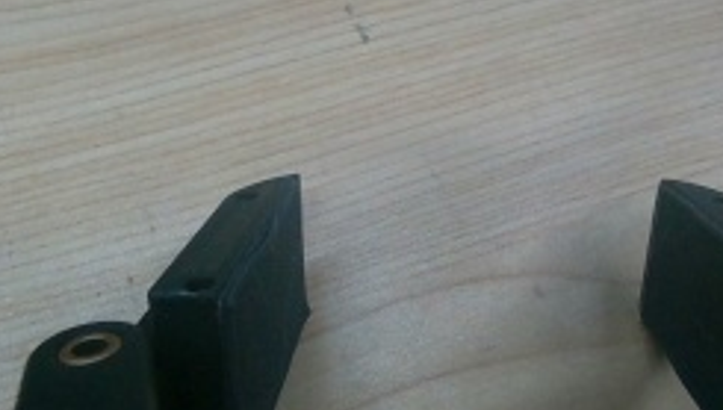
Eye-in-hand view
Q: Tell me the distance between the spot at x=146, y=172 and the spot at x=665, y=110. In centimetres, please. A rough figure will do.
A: 10
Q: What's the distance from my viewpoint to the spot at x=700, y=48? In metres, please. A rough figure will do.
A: 0.13
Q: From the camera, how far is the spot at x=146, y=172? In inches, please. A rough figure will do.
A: 5
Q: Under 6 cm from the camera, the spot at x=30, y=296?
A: No
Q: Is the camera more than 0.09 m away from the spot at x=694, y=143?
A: Yes
